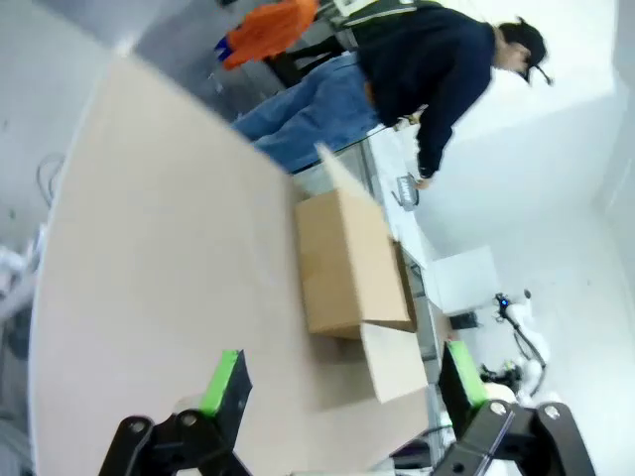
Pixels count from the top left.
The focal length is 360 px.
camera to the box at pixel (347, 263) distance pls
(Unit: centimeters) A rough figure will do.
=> Its depth is about 59 centimeters.
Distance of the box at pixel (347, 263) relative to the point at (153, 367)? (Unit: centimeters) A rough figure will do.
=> Straight line: 36 centimeters.
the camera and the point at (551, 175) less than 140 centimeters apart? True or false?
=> False.
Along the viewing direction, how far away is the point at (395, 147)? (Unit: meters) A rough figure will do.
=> Around 2.00 meters.
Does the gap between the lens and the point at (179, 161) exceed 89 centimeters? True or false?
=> False.
